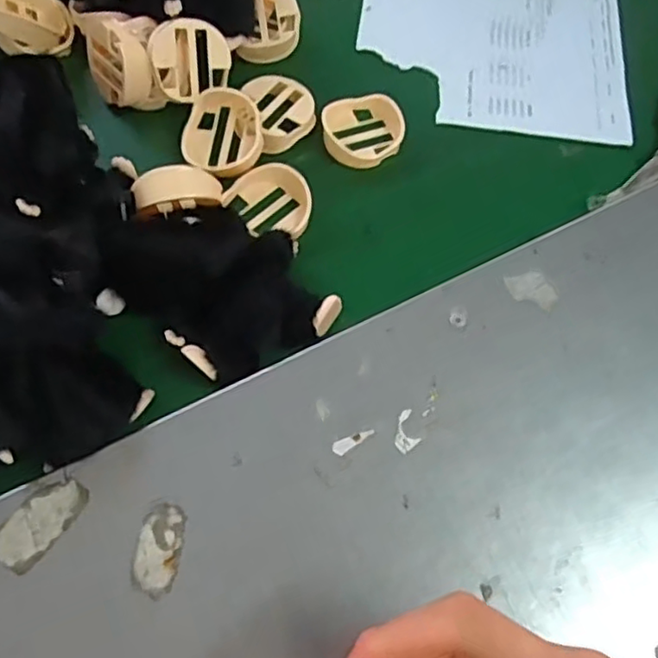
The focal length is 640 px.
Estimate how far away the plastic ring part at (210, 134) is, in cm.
44.1
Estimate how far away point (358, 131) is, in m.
0.442
